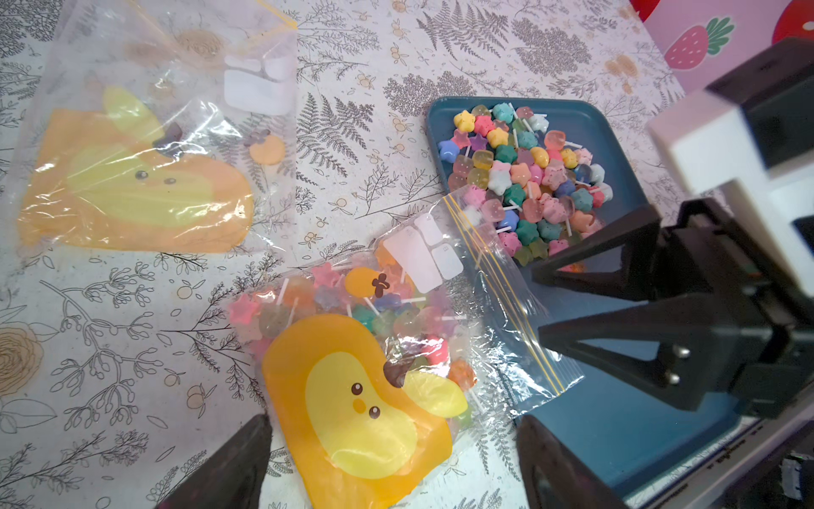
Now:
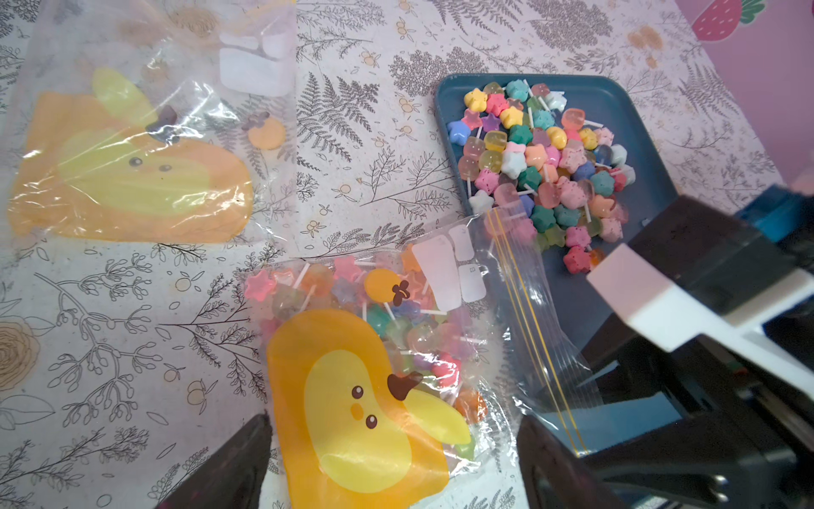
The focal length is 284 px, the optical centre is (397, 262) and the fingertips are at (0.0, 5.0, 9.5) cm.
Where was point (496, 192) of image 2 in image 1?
[483, 207]
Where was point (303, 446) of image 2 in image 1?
[311, 444]
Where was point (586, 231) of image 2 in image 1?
[567, 244]
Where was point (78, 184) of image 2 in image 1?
[86, 195]
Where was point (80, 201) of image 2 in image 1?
[88, 212]
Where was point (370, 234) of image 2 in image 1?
[365, 246]
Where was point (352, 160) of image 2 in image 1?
[348, 176]
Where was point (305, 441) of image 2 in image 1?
[311, 440]
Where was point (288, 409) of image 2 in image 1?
[289, 412]
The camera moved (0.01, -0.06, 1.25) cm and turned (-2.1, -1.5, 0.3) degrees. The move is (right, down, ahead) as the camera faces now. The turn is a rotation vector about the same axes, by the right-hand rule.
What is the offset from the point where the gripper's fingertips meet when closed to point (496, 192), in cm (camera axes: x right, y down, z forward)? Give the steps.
Same point in image 1: (483, 207)
Lens distortion: small
With the camera's turn undone = (483, 207) rotated by (2.1, 1.5, -0.3) degrees = (492, 195)
Parallax in x = 492 - 496 = -4 px, too small to triangulate
Depth ≈ 24.9 cm
Right of the camera ≈ 8.7 cm
Down from the camera ≈ -5.8 cm
Offset = (right, down, depth) - fingertips = (8.7, -5.8, 24.9) - (0.0, 5.0, 9.5) = (8.7, -10.8, 15.4) cm
If I closed now, would that point be between the fingertips? no
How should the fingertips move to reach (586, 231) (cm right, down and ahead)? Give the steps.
Same point in image 1: (567, 244)
Lens distortion: small
With the camera's turn undone = (567, 244) rotated by (2.1, 1.5, -0.3) degrees = (578, 232)
Parallax in x = 578 - 586 = -8 px, too small to triangulate
Depth ≈ 26.9 cm
Right of the camera ≈ 18.0 cm
Down from the camera ≈ -2.8 cm
Offset = (right, down, depth) - fingertips = (18.0, -2.8, 26.9) - (0.0, 5.0, 9.5) = (18.0, -7.8, 17.4) cm
If I closed now, would that point be between the fingertips? no
